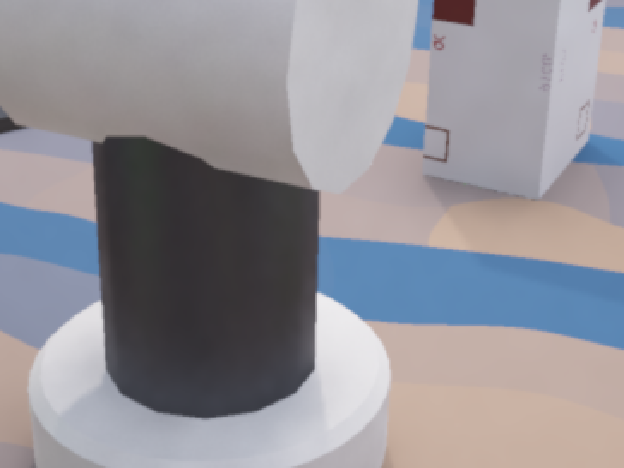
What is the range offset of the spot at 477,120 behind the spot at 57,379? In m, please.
0.204

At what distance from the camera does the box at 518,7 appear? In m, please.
0.543

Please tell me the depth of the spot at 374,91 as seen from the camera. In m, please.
0.334

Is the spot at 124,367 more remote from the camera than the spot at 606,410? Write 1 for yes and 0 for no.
0

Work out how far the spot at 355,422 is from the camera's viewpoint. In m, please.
0.359

